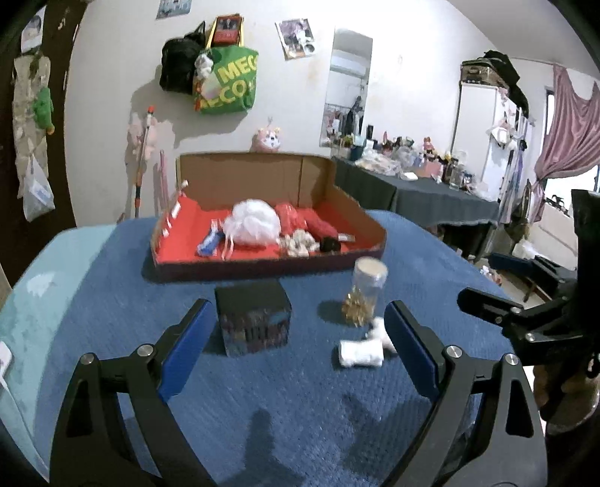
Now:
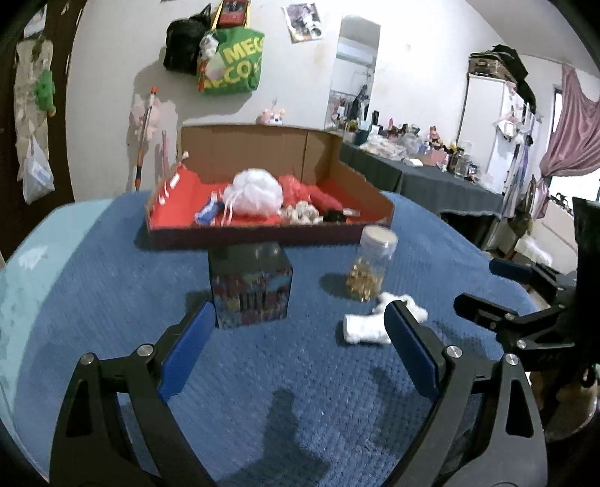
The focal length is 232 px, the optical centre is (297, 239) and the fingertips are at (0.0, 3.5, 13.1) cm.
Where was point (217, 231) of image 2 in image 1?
[220, 265]
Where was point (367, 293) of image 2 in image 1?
[361, 320]
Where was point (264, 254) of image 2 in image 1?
[265, 293]
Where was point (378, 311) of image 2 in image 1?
[371, 336]
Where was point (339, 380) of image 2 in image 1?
[334, 400]
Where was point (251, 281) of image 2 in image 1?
[255, 318]
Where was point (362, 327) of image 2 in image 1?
[356, 352]
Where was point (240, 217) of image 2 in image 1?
[241, 247]
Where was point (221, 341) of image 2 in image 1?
[229, 368]
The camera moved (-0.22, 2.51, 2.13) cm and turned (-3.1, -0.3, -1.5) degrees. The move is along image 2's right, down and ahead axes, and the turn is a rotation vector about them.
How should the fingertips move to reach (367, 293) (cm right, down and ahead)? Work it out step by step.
Same point in image 1: (361, 320)
Lens distortion: too large to triangulate
Depth ≈ 25.2 cm
Right of the camera ≈ 8.0 cm
Down from the camera ≈ 6.3 cm
Offset = (right, down, depth) - fingertips = (8.0, 6.3, 25.2) - (0.0, 3.5, 13.1) = (8.0, 2.8, 12.1) cm
Between the fingers? no
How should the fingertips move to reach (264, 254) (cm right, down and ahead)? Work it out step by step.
Same point in image 1: (265, 293)
Lens distortion: small
Without the rotation = (265, 293) rotated by (3.1, 0.3, 1.5) degrees = (265, 279)
Disparity in y = 279 - 254 = 25 px
Pixels from centre = 279 - 239 = 40 px
Depth = (focal length × move down - pixels from centre × move ahead) / disparity = (232 × 2.51 - 40 × 2.13) / 25 = (582.32 - 85.2) / 25 = 497.12 / 25 = 19.9 cm
Right of the camera = (x - centre x) × depth / focal length = (264 - 297) × 19.9 / 232 = -2.8 cm
Down from the camera = (y - centre y) × depth / focal length = (254 - 239) × 19.9 / 232 = 1.3 cm
Offset = (right, down, depth) - fingertips = (-2.8, 1.3, 19.9) - (0.0, 3.5, 13.1) = (-2.8, -2.2, 6.8) cm
Between the fingers? no
